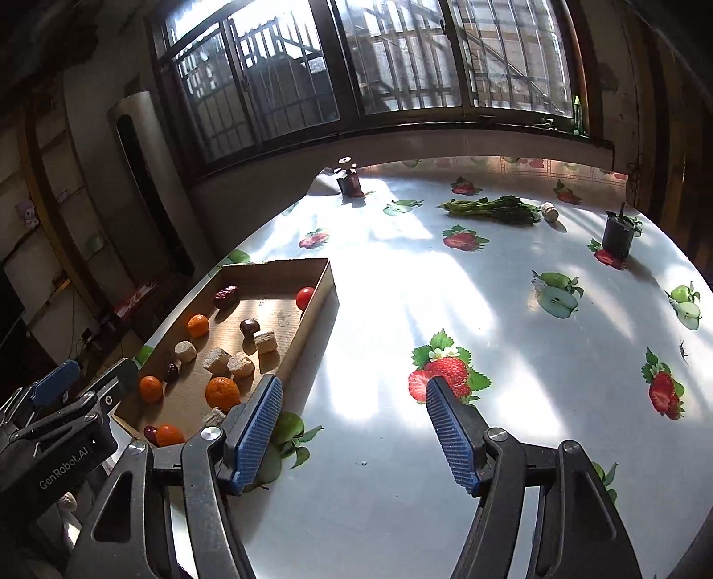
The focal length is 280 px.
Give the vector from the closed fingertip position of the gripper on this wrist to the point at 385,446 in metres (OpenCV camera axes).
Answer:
(0.025, 0.073, 0.066)

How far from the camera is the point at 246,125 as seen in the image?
1.49 meters

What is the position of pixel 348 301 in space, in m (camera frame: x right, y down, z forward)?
(-0.005, -0.007, 0.340)

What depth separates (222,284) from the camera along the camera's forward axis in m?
0.42

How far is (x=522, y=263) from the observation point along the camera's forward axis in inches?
12.74

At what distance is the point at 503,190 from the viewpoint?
1.733 ft

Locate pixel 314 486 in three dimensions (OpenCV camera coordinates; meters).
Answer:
(-0.029, 0.139, 0.179)

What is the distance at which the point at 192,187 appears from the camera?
1.71m

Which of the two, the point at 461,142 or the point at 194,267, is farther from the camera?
the point at 194,267

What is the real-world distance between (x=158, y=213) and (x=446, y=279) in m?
1.92

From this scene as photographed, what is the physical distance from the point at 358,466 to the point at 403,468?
0.04 meters

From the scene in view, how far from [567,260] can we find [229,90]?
2120 mm

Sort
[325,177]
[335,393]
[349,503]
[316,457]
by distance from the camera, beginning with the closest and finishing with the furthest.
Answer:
1. [349,503]
2. [316,457]
3. [335,393]
4. [325,177]

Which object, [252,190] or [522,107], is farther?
[252,190]

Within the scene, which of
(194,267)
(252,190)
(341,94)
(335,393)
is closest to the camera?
(335,393)

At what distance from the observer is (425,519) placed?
5.63 inches

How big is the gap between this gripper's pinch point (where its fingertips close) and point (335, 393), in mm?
123

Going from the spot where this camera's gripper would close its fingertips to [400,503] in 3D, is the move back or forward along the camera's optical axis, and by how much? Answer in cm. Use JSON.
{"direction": "forward", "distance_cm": 2.8}

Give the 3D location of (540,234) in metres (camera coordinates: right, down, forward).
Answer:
(0.317, -0.124, 0.369)

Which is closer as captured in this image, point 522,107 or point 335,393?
point 335,393

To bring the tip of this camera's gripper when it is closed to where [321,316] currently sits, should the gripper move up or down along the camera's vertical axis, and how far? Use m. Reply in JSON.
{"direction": "up", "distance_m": 0.026}

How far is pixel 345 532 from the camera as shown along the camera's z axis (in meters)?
0.15

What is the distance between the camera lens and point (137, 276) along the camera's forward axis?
1513 mm

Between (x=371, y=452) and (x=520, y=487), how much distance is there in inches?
6.40

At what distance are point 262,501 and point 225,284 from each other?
34.8 cm

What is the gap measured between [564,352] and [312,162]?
1.48 m

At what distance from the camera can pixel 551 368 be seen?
203 millimetres
